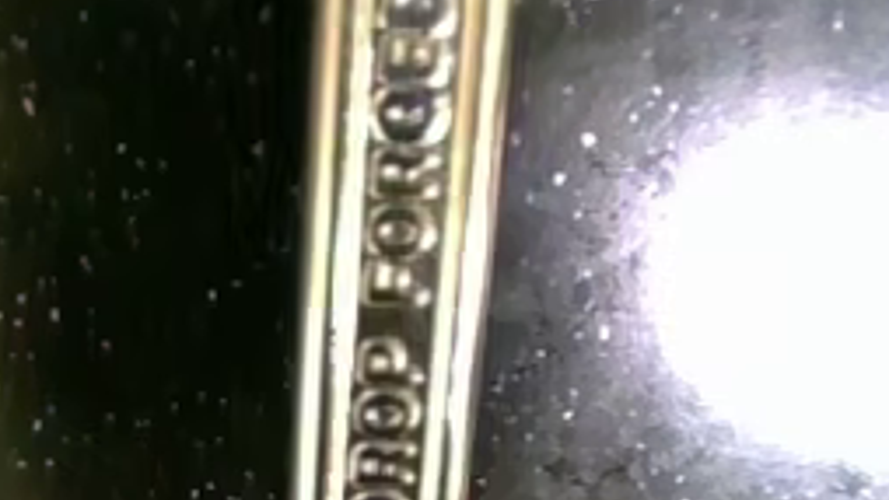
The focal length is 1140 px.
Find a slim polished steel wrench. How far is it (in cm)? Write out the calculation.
Location: (435, 148)
Opposite edges: (305, 313), (480, 327)
Size in the image = √((480 - 305)² + (327 - 313)²) = 176 px
Actual size ≈ 1.1 cm
Depth = focal length · actual size / size in the image = 1140 · 1.1 / 176 = 7.1 cm
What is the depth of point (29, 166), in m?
0.082
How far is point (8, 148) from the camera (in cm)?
8.2
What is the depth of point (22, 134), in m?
0.081
